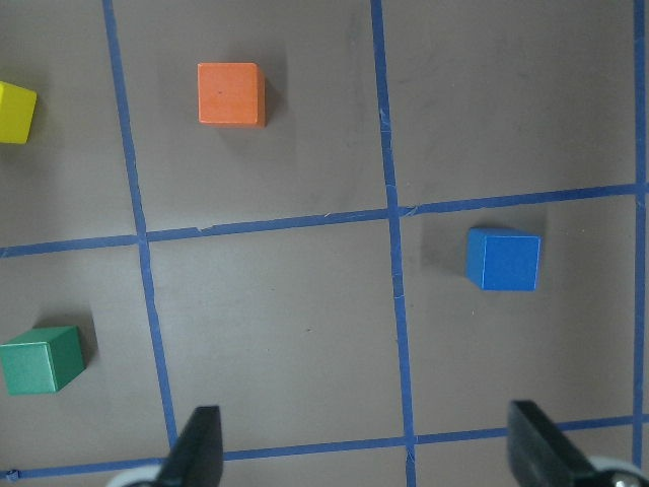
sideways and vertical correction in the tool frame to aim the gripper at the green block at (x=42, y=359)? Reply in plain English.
You'd move 0.272 meters left and 0.077 meters down.
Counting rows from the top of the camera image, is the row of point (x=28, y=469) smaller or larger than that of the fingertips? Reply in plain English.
The row number is larger for point (x=28, y=469).
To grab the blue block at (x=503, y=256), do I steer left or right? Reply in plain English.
That's right.
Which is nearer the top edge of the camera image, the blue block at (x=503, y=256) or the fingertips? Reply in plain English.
The blue block at (x=503, y=256) is nearer the top of the camera image than the fingertips.
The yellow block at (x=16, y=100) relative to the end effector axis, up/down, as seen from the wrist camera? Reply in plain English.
Go 0.154 meters up.
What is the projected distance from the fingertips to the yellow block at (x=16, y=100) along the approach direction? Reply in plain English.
0.270 meters.
